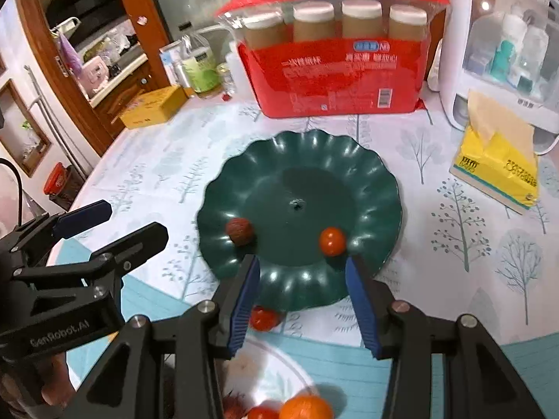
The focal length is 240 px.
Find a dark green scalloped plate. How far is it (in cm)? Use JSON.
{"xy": [296, 184], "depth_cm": 30.6}
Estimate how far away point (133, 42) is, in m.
1.160
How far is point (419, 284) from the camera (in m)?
0.218
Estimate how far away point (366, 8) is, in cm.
22.9
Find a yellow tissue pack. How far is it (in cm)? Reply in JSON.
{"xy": [495, 158], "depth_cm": 22.5}
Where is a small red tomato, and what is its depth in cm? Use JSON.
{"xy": [332, 242], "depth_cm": 23.3}
